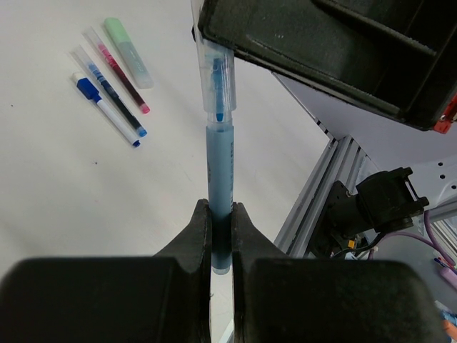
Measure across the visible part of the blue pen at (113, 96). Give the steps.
Actual span ≈ 14.4 cm
Edges: (76, 48), (143, 135)
Span in pixels = √((143 − 76)² + (135 − 48)²) = 110 px
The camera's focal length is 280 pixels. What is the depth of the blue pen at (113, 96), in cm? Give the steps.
Depth = focal length × actual span / span in pixels = 280 × 14.4 / 110 = 36.7 cm
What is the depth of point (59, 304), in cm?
3.1
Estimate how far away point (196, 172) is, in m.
0.382
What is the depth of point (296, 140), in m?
0.571
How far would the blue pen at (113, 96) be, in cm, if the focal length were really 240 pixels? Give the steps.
Depth = focal length × actual span / span in pixels = 240 × 14.4 / 110 = 31.4 cm
